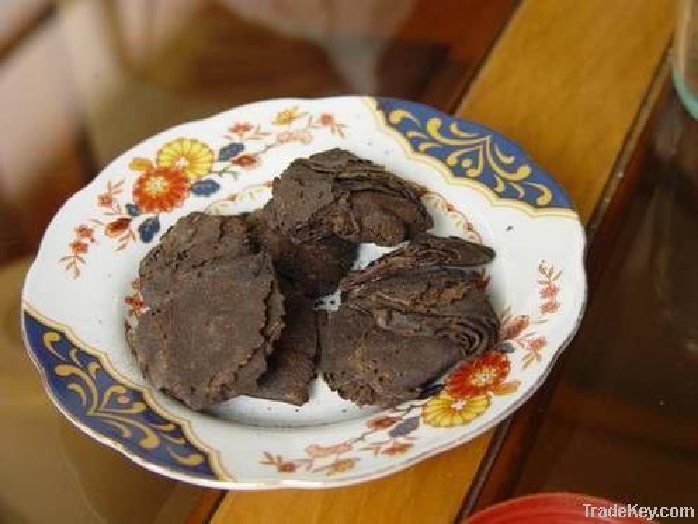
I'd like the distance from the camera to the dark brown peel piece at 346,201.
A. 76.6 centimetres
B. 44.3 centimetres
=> B.
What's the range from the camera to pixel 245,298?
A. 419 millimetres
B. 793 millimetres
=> A.
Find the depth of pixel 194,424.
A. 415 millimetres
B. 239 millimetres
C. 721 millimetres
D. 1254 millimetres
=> A.
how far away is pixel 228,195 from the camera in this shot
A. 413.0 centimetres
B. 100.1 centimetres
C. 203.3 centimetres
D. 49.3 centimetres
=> D.
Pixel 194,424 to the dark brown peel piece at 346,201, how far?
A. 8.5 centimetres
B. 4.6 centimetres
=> A.
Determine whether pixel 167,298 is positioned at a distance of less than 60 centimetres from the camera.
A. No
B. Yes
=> B.
